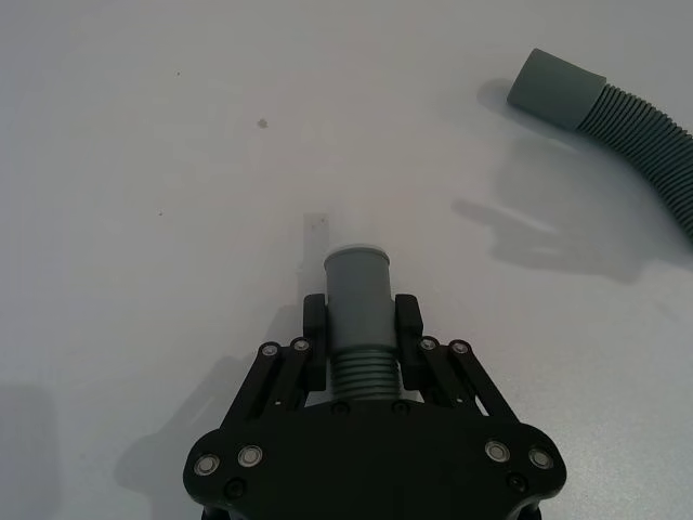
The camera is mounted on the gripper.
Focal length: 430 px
What's the distance to the surface at (637,470) from the camera position? Use m.
Answer: 0.163 m
Find the distance between the surface at (323,312) and the camera. Use m.
Answer: 0.162 m
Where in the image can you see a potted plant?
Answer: no potted plant in view
